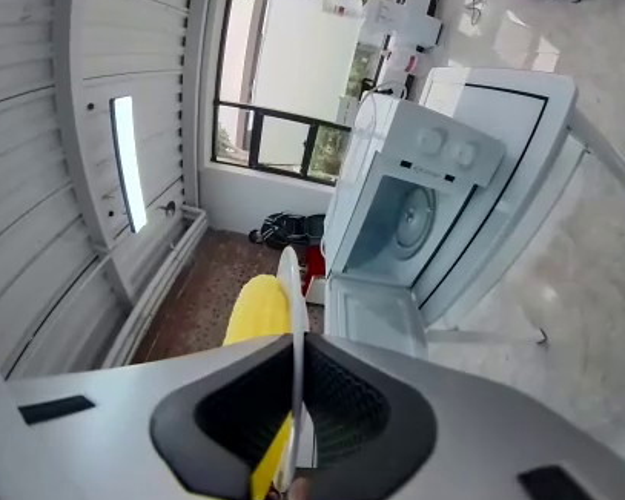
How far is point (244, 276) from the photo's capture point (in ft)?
10.864

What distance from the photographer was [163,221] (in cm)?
296.2

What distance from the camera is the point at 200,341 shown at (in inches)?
97.79

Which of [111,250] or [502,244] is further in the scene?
[111,250]

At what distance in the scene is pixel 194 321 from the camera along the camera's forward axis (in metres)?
2.634

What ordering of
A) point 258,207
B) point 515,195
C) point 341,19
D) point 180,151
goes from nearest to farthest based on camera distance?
point 515,195, point 341,19, point 180,151, point 258,207

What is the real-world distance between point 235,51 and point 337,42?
1359 mm

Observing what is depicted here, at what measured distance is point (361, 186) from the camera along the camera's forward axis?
0.446 metres

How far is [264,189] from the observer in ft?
11.285

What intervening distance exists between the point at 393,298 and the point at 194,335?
2.659 meters

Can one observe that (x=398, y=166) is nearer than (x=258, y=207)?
Yes

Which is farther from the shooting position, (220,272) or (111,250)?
(220,272)

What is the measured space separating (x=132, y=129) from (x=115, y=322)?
2.163 meters

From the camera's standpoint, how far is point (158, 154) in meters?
2.367

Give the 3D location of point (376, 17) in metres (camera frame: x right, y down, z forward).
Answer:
(0.691, -2.344, 1.648)

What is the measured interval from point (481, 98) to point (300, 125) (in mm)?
3055

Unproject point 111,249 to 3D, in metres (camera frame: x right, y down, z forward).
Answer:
(-1.815, 0.037, 1.702)

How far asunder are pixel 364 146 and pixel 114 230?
2603mm

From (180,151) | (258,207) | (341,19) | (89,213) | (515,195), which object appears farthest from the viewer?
(258,207)

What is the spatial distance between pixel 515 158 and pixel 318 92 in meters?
3.120

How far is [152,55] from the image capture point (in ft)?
5.113

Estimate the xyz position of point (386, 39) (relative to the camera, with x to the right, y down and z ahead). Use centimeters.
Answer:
(95.9, -260.9, 215.0)

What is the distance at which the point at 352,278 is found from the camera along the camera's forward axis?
0.601m
